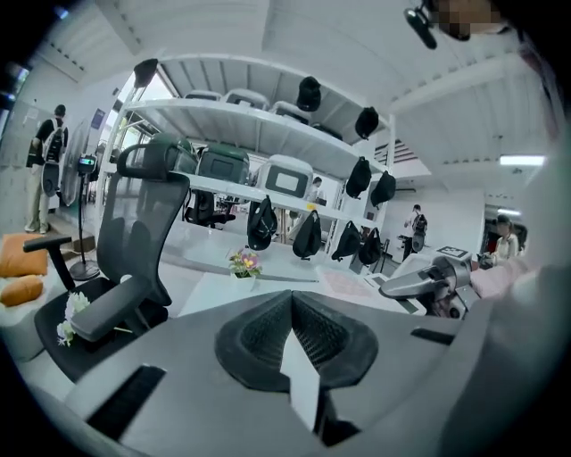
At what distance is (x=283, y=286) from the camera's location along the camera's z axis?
0.531 metres

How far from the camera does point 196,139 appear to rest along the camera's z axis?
1.004 meters

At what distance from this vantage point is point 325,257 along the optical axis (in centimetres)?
122.9

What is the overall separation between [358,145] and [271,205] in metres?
1.303

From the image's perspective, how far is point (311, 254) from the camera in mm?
698

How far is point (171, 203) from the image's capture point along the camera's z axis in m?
0.444

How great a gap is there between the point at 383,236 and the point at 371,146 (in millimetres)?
3709

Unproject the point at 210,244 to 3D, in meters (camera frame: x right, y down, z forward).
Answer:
(-0.515, 0.114, 0.820)

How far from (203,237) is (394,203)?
16.629 feet

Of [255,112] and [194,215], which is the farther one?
[194,215]

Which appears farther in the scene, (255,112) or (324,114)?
(324,114)

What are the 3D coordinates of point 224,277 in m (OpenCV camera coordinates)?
(-0.248, 0.197, 0.482)

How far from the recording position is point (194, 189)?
4.272 ft

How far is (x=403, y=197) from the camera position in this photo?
11.321 feet

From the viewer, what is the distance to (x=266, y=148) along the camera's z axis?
3.432 ft

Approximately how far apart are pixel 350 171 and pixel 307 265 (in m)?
0.868

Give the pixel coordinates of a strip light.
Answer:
[522,161]

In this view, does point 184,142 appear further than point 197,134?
No
